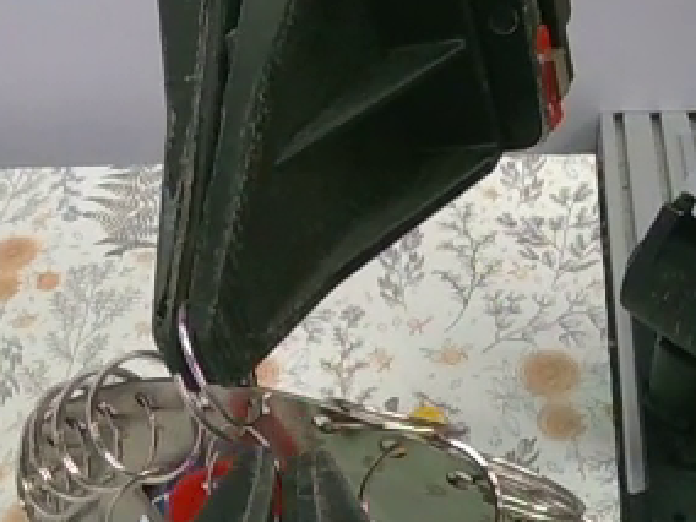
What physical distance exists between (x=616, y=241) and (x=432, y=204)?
1.862ft

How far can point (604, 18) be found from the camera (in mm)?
787

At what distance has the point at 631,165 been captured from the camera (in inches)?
30.84

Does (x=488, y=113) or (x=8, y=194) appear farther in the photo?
(x=8, y=194)

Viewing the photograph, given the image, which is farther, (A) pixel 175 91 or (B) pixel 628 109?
(B) pixel 628 109

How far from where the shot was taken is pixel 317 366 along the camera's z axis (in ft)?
2.173

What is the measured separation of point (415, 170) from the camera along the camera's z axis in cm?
18.5

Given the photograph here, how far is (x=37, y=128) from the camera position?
91.5 centimetres

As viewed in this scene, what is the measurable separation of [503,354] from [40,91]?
0.506 meters

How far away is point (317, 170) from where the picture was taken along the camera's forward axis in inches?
6.41

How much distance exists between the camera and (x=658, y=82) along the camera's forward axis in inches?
32.20

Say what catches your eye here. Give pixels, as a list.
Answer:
- red key [189,496]

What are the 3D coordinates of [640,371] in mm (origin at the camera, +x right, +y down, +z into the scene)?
(184, 70, 607)

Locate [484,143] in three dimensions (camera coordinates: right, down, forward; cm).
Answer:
(2.6, -2.2, 18.8)

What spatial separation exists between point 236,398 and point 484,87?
7.7cm

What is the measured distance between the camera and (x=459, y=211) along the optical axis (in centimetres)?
76.8

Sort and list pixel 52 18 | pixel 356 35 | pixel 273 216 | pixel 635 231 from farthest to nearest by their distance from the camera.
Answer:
pixel 52 18 > pixel 635 231 > pixel 356 35 > pixel 273 216

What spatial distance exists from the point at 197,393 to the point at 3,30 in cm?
78.5
